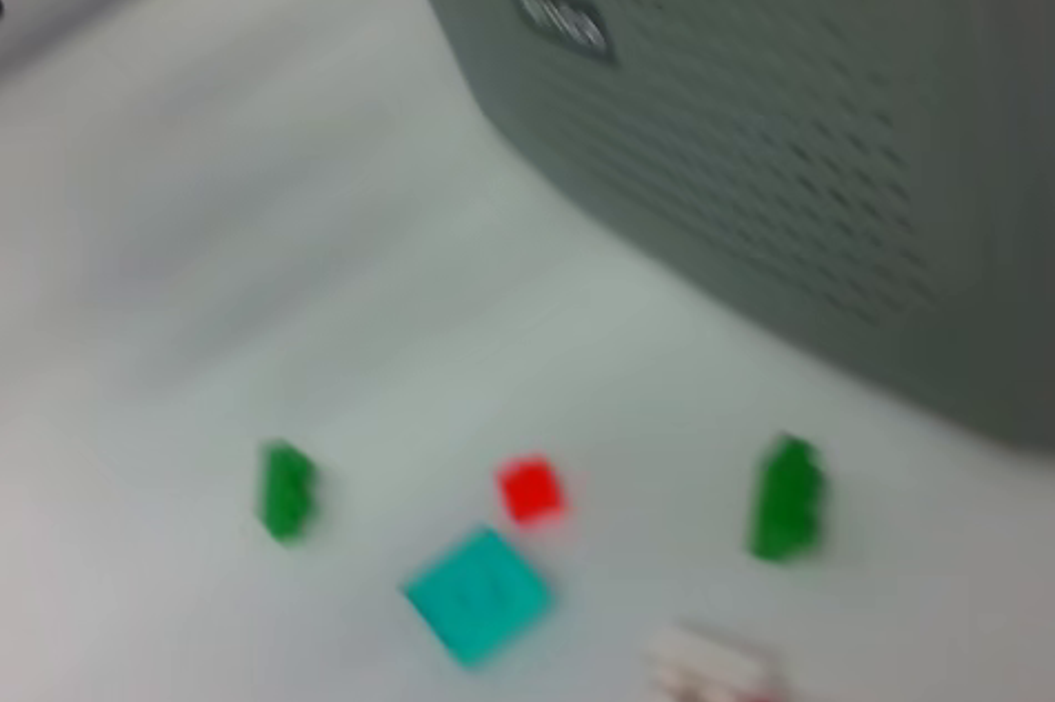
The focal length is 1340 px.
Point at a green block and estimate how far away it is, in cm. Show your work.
Location: (791, 476)
Edges: (784, 560), (795, 438)
Size in pixels = √((795 − 784)² + (560 − 438)²) = 122 px
Real size ≈ 3.4 cm
Distance = focal length × real size ÷ size in pixels = 1340 × 3.4 ÷ 122 = 37.3 cm
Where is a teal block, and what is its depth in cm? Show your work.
Location: (480, 596)
Edges: (433, 632), (526, 562)
Size in pixels = √((526 − 433)² + (632 − 562)²) = 116 px
Real size ≈ 3.2 cm
Distance = focal length × real size ÷ size in pixels = 1340 × 3.2 ÷ 116 = 37.0 cm
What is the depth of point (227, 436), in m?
0.490
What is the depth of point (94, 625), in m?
0.446
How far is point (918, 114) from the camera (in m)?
0.283
